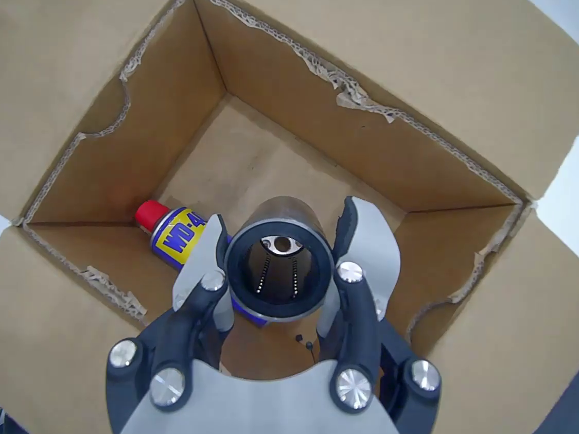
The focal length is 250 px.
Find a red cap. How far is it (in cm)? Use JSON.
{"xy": [150, 211], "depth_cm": 27.5}
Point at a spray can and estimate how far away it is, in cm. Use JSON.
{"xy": [175, 230], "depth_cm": 25.8}
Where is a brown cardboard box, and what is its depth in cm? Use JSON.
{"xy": [411, 85], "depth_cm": 16.2}
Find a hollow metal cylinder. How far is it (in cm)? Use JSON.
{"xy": [290, 236], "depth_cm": 10.1}
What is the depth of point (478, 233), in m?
0.18
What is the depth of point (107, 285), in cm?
17.9
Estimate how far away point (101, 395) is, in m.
0.16
